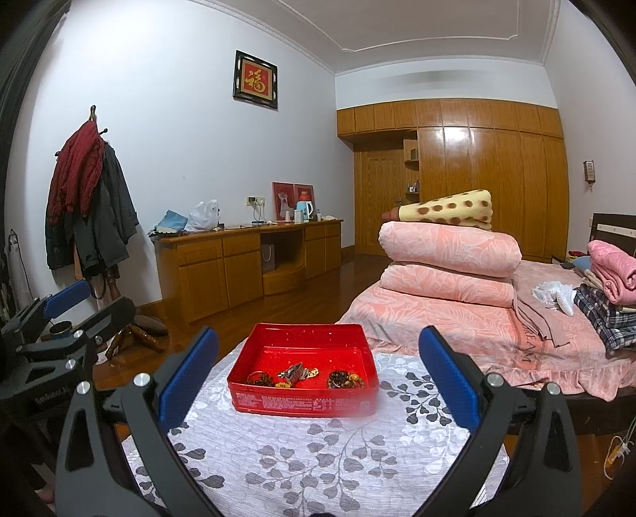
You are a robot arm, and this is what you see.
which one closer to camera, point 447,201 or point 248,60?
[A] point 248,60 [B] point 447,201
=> B
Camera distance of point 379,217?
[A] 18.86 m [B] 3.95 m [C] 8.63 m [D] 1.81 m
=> B
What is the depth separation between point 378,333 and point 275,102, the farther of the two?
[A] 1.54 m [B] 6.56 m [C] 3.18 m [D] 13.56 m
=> A
